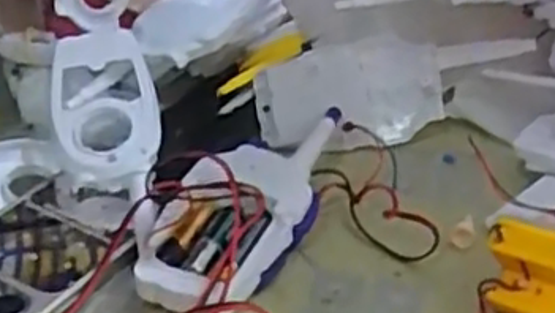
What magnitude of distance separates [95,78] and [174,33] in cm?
6.6

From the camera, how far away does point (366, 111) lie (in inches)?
22.59

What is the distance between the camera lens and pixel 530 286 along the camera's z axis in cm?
40.9

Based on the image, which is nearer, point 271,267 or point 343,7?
point 271,267

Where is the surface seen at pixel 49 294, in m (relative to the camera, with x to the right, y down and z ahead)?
(-0.107, 0.065, 0.446)

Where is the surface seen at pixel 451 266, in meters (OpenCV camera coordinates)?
(0.085, 0.054, 0.456)

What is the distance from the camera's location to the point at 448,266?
45.7cm

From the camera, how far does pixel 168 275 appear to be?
1.428 ft

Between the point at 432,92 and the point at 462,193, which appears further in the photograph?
the point at 432,92

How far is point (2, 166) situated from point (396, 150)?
9.01 inches

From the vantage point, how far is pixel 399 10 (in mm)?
549

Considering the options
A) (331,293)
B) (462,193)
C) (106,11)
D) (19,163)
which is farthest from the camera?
(106,11)

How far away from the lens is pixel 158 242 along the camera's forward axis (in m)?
0.45

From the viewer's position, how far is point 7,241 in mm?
482

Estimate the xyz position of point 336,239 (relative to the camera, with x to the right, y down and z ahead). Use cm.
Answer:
(3.1, 4.4, 49.2)

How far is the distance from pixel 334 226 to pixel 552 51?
0.17 metres

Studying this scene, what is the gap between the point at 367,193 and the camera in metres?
0.49

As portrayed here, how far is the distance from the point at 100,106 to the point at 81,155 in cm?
3.6

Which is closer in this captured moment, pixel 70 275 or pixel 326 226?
pixel 70 275

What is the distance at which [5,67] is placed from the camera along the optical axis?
24.83 inches

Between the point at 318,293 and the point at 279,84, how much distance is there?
0.17m

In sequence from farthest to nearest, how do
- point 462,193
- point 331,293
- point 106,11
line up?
point 106,11 > point 462,193 > point 331,293

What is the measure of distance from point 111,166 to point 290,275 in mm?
114
